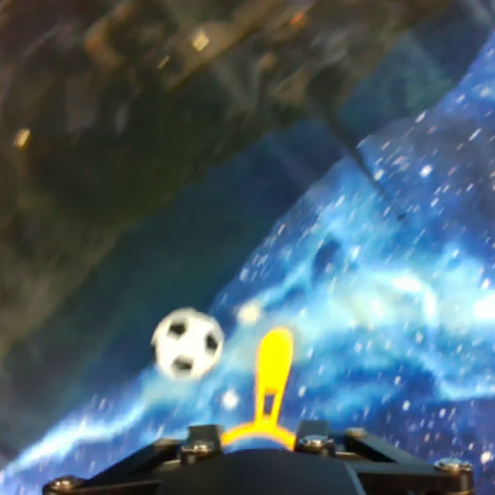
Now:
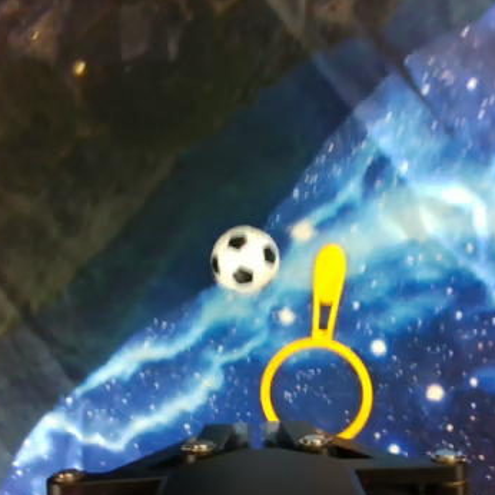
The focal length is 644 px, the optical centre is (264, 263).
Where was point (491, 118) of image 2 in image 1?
[444, 206]
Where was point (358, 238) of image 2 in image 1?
[306, 322]
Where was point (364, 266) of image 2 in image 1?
[311, 351]
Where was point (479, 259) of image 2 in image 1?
[428, 349]
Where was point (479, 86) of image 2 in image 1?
[433, 173]
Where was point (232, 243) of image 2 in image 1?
[173, 329]
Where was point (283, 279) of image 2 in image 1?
[229, 361]
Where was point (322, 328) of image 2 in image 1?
[266, 413]
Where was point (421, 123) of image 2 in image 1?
[373, 208]
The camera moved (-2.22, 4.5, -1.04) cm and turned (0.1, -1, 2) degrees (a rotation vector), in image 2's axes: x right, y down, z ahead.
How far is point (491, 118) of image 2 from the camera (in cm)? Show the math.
In image 1: (444, 206)
Lens distortion: small
With the camera's turn undone = (444, 206) rotated by (-0.1, 1, -2) degrees = (454, 200)
Parallax in y = 200 - 118 = 82 px
Pixels from centre = 200 - 263 = -63 px
Depth = (focal length * move down - pixels from centre * move ahead) / parallax = (644 * 4.5 - (-63) * (-1.04)) / 82 = (2898 - 65.52) / 82 = 2832.48 / 82 = 34.5 cm
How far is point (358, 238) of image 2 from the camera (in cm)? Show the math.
In image 1: (306, 322)
Lens distortion: small
With the camera's turn undone = (306, 322) rotated by (-0.1, 1, -2) degrees = (319, 322)
Parallax in y = 322 - 238 = 84 px
Pixels from centre = 322 - 263 = 59 px
Depth = (focal length * move down - pixels from centre * move ahead) / parallax = (644 * 4.5 - 59 * (-1.04)) / 84 = (2898 - (-61.36)) / 84 = 2959.36 / 84 = 35.2 cm
